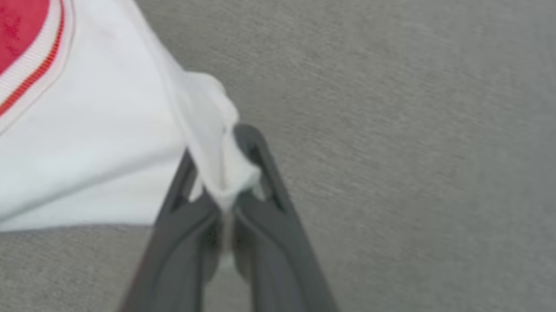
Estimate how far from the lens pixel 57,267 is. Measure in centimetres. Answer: It's about 22.5 cm away.
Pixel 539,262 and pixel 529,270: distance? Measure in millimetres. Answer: roughly 8 mm
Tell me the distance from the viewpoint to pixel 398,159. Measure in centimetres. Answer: Maybe 28.0 cm.
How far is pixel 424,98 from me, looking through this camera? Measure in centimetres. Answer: Close to 29.4 cm.
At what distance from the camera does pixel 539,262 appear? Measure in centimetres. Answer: Close to 29.0 cm.
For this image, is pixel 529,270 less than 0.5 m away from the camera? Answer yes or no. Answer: Yes.
